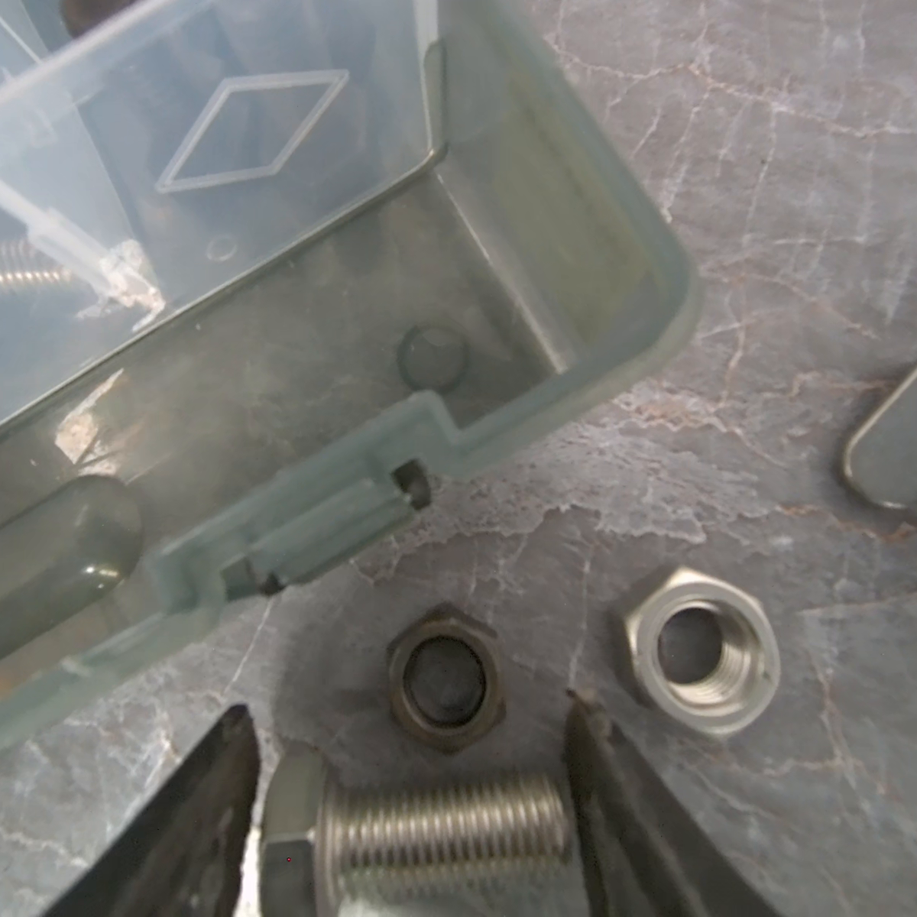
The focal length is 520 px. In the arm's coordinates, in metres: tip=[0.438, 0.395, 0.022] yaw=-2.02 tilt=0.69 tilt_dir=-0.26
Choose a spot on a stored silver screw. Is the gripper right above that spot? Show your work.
Stored silver screw: at (387, 845)
Where the gripper would land: (402, 736)
Error right in the image ≈ -0.002 m
Error up in the image ≈ -0.013 m
Image right, in the arm's axes = (cos(yaw), sin(yaw)) = (cos(-2.02), sin(-2.02)) = (-0.434, -0.901)
Image up, in the arm's axes = (-sin(yaw), cos(yaw)) = (0.901, -0.434)
Move = error right × image right + error up × image up = -0.002 × (-0.434, -0.901) + (-0.013) × (0.901, -0.434) = (-0.011, 0.007) m
New position = tip + move = (0.438, 0.395) + (-0.011, 0.007) = (0.427, 0.402) m
Length of the move = √((-0.011)² + 0.007²) = 0.013 m
Lined up (within 0.02 m)? 0.013 < 0.02, so yes
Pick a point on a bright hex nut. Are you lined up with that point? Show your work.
Bright hex nut: at (718, 701)
Where the gripper would land: (402, 736)
Error right in the image ≈ 0.054 m
Error up in the image ≈ 0.008 m
Image right, in the arm's axes = (cos(yaw), sin(yaw)) = (cos(-2.02), sin(-2.02)) = (-0.434, -0.901)
Image up, in the arm's axes = (-sin(yaw), cos(yaw)) = (0.901, -0.434)
Move = error right × image right + error up × image up = 0.054 × (-0.434, -0.901) + 0.008 × (0.901, -0.434) = (-0.016, -0.052) m
New position = tip + move = (0.438, 0.395) + (-0.016, -0.052) = (0.422, 0.343) m
Length of the move = √((-0.016)² + (-0.052)²) = 0.054 m
Lined up (within 0.02 m)? 0.054 ≥ 0.02, so no
